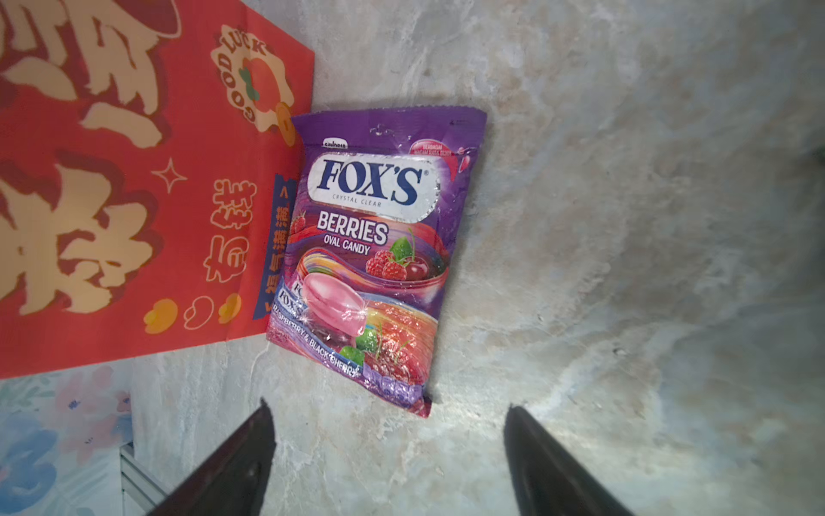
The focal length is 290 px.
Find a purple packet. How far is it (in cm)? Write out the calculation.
Position in the image: (385, 178)
Opposite edges: (340, 373), (391, 109)
Size in pixels = √((391 − 340)² + (373 − 109)²) = 269 px
Actual size ≈ 15.9 cm
Depth = focal length × actual size ÷ size in pixels = 290 × 15.9 ÷ 269 = 17.1 cm
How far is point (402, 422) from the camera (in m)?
0.193
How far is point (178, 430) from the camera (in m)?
0.392
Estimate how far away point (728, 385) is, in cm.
11.1
